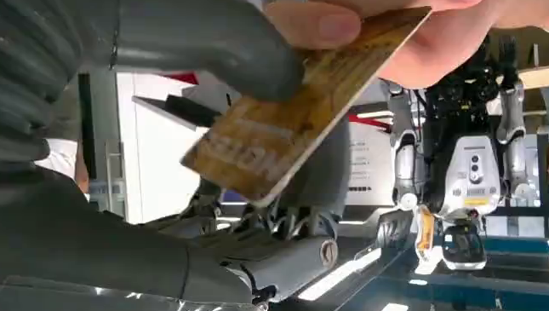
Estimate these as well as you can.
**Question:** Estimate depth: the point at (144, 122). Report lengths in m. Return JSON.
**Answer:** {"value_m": 3.37}

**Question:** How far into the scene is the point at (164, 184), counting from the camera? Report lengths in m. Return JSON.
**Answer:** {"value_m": 3.46}

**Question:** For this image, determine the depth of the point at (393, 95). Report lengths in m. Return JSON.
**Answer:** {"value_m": 1.77}

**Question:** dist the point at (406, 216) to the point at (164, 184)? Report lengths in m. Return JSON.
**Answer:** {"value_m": 3.52}

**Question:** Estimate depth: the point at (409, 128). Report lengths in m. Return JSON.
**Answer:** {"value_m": 1.71}

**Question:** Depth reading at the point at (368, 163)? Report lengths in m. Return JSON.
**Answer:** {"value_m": 7.44}

